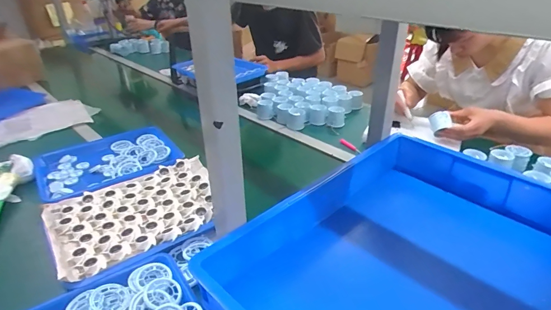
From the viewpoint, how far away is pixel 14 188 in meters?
0.873

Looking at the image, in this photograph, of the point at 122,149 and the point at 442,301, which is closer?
the point at 442,301

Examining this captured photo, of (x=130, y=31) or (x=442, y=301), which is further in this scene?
(x=130, y=31)

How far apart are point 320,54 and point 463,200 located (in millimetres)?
1139

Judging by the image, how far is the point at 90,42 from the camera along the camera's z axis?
241.3cm

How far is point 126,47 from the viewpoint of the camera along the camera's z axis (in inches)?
85.78

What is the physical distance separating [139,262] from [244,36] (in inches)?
64.88

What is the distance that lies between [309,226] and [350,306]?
173mm

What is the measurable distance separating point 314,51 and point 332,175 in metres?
1.140

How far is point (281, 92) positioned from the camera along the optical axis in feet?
4.288

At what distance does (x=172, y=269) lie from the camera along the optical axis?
2.023 ft

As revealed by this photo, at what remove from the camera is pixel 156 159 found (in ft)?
3.237

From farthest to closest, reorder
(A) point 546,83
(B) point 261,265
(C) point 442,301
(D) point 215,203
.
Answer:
(A) point 546,83
(D) point 215,203
(B) point 261,265
(C) point 442,301

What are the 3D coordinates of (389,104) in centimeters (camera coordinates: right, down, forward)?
(26.5, -11.7, 83.1)

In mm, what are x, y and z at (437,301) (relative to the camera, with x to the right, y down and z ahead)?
(253, 230, 561)

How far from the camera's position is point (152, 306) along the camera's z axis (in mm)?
545

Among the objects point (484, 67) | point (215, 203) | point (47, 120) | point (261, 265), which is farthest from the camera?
point (47, 120)

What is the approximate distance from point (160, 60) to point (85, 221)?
172.2 cm

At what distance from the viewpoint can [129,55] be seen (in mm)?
2220

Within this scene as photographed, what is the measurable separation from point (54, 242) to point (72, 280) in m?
0.110

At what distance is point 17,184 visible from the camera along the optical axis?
34.69 inches

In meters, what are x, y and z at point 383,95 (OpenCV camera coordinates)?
(0.247, -0.136, 0.816)

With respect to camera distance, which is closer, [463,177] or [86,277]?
[86,277]
